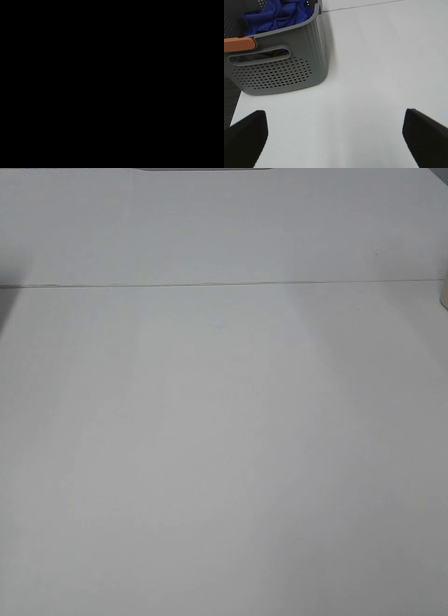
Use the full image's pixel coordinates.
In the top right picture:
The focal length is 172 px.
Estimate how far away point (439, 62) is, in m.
0.46
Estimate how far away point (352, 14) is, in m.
0.66
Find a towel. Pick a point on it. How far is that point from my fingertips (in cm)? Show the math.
Where the fingertips would meet: pixel (335, 121), depth ≈ 12.1 cm
Towel: pixel (277, 15), depth ≈ 51.6 cm
Forward = object depth − fingertip depth = 51.6 − 12.1 = 39.5 cm
Right of the fingertips ≈ -17.3 cm
Down from the fingertips ≈ -21.1 cm
Straight-line distance = √(forward² + right² + down²) = √(39.5² + (-17.3)² + (-21.1)²) = 48.0 cm
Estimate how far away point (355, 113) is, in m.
0.39
